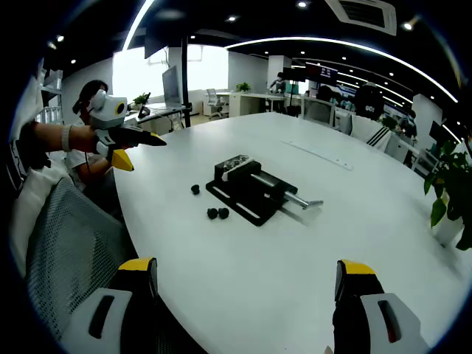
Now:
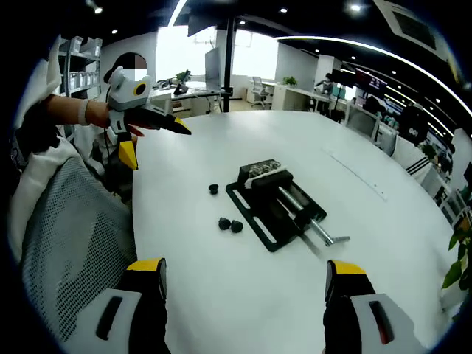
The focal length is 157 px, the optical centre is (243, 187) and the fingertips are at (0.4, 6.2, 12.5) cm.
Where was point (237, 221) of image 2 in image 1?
[223, 208]
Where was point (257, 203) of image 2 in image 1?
[236, 192]
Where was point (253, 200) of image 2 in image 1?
[231, 191]
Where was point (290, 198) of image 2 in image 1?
[262, 180]
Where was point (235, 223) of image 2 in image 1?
[222, 210]
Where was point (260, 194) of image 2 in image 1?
[236, 183]
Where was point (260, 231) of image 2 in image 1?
[245, 212]
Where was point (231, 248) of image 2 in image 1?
[223, 231]
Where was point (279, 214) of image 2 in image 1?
[258, 197]
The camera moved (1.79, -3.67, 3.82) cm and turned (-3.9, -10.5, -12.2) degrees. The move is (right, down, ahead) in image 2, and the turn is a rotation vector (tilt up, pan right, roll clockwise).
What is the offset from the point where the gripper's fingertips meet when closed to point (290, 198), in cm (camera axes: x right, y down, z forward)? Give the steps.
In image 1: (262, 180)
Lens distortion: small
With the camera's turn undone = (262, 180) rotated by (3.9, 10.5, 12.2) degrees = (294, 176)
Disparity in y = 176 - 198 = -22 px
Pixels from centre = 176 - 187 = -11 px
Depth = (focal length * move down - pixels from centre * move ahead) / disparity = (157 * (-3.67) - (-11) * 3.82) / (-22) = (-576.19 - (-42.02)) / (-22) = -534.17 / (-22) = 24.3 cm
Right of the camera ~ 7.5 cm
Down from the camera ~ 1.8 cm
Offset = (right, down, depth) - fingertips = (7.5, 1.8, 24.3) - (0.4, 6.2, 12.5) = (7.1, -4.4, 11.8) cm
Would the fingertips close on that exact spot? no
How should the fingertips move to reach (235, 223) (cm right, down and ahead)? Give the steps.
In image 1: (222, 210)
Lens distortion: small
With the camera's turn undone = (222, 210) rotated by (3.9, 10.5, 12.2) degrees = (248, 197)
Disparity in y = 197 - 223 = -26 px
Pixels from centre = 197 - 187 = 10 px
Depth = (focal length * move down - pixels from centre * move ahead) / disparity = (157 * (-3.67) - 10 * 3.82) / (-26) = (-576.19 - 38.2) / (-26) = -614.39 / (-26) = 23.6 cm
Right of the camera ~ -1.2 cm
Down from the camera ~ 5.6 cm
Offset = (right, down, depth) - fingertips = (-1.2, 5.6, 23.6) - (0.4, 6.2, 12.5) = (-1.6, -0.6, 11.1) cm
Would the fingertips close on that exact spot? no
